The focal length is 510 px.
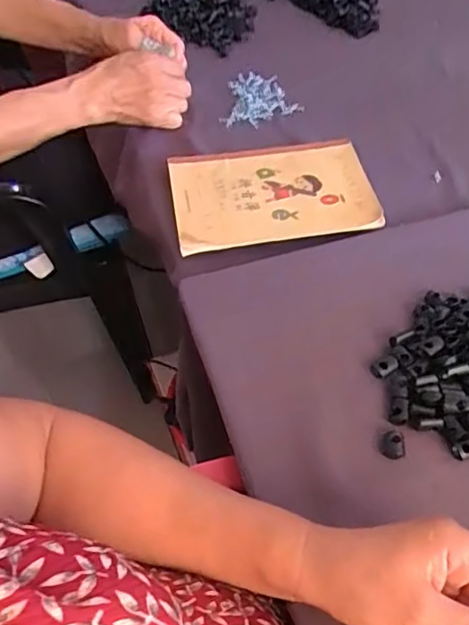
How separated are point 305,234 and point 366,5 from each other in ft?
1.683

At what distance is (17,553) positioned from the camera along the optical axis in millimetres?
192

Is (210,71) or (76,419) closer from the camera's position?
(76,419)

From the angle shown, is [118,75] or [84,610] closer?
[84,610]

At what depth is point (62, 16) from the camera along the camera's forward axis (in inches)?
30.35

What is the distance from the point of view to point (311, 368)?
419 millimetres

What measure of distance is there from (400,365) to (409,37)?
602 millimetres

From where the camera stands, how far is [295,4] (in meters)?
0.907

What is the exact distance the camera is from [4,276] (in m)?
0.830

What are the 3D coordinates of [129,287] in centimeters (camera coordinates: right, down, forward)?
(-16.3, -2.6, 86.9)

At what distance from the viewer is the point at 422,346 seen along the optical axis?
0.411 metres

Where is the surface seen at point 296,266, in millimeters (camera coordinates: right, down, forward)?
(62, -37, 503)

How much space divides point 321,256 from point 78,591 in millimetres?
390

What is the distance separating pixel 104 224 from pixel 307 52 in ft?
1.283

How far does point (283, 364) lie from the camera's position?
42.7cm

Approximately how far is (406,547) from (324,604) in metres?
0.055

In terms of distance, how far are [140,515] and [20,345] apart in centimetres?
68.3

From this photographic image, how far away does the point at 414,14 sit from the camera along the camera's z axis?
849 mm

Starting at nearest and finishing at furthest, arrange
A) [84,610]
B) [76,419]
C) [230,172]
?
[84,610], [76,419], [230,172]

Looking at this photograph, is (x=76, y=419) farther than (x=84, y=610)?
Yes

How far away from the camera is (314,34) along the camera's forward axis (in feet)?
2.783

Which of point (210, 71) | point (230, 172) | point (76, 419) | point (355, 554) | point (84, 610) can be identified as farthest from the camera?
point (210, 71)

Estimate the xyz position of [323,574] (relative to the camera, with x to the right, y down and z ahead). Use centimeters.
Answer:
(4.8, 14.2, 25.0)
